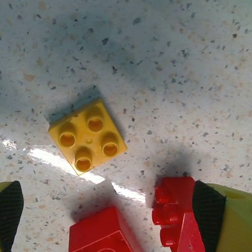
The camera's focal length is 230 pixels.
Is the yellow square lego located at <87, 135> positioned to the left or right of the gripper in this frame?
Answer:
Left
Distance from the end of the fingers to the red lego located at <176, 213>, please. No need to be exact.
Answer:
Approximately 2 in
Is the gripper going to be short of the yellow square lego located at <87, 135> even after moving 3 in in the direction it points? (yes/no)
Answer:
No
